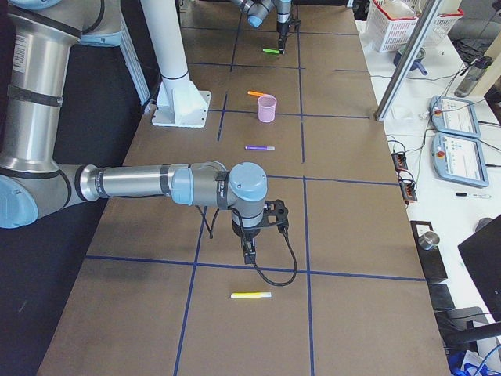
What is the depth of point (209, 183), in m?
0.58
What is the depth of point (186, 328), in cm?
90.7
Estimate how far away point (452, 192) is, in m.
1.32
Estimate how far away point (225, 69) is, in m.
1.69
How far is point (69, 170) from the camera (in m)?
0.71
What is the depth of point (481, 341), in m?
0.95
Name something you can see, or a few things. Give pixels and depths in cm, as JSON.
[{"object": "white plastic basket", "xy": [390, 22], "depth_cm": 180.1}, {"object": "dark water bottle", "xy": [471, 74], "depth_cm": 164.5}, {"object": "aluminium frame post", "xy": [380, 114], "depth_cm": 141.3}]
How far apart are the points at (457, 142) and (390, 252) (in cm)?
81.9
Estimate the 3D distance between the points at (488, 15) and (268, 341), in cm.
318.0
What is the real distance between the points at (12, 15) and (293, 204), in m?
0.96
